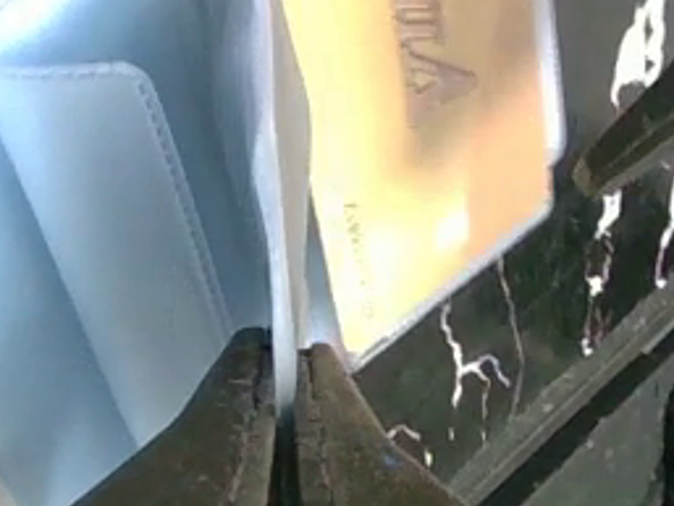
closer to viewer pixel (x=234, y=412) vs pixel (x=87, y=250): Pixel (x=234, y=412).
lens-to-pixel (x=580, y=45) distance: 26 cm.
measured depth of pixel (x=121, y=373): 16 cm.
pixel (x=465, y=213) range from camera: 20 cm.
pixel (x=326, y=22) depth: 16 cm.
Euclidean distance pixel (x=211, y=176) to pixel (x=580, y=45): 13 cm.
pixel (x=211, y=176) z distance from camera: 16 cm.
